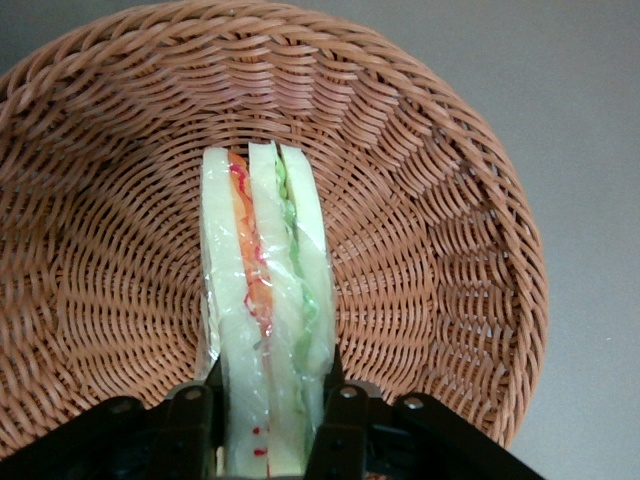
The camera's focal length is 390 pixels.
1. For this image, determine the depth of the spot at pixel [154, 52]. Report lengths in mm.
164 millimetres.
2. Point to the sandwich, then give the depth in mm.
[264, 301], 139 millimetres
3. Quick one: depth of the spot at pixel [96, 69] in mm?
161 millimetres.
